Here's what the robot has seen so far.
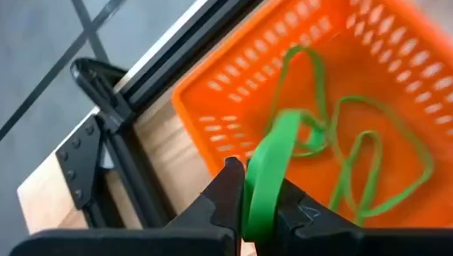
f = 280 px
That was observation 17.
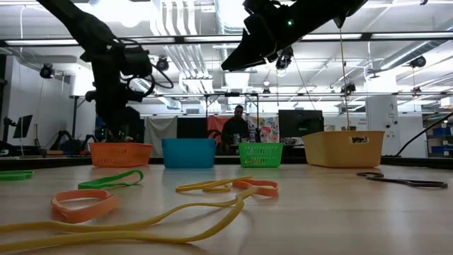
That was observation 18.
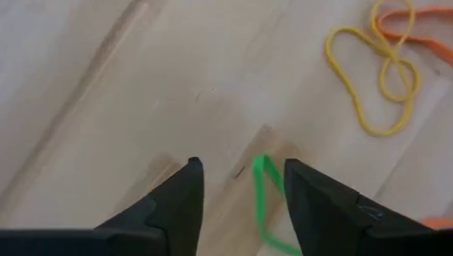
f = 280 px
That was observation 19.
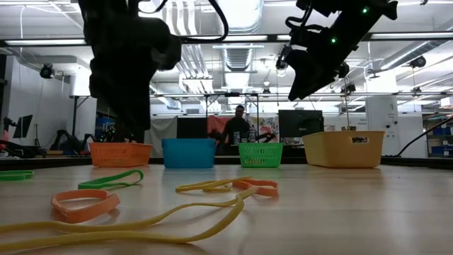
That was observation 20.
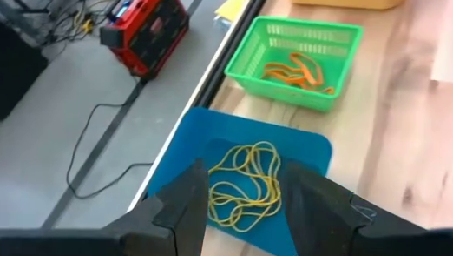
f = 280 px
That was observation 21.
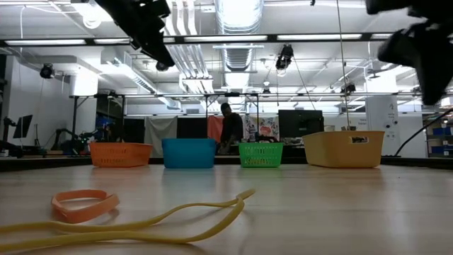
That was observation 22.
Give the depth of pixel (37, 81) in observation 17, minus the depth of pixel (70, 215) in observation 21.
258 millimetres
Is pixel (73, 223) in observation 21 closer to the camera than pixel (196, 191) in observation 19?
no
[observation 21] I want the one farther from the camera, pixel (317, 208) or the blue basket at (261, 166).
the blue basket at (261, 166)
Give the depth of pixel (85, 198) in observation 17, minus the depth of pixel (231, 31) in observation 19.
71 millimetres
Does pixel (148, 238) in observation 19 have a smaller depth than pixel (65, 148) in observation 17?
yes
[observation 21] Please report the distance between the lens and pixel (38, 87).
2125 millimetres
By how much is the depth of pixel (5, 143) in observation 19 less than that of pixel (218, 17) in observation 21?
1293 millimetres
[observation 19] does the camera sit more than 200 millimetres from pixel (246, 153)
no
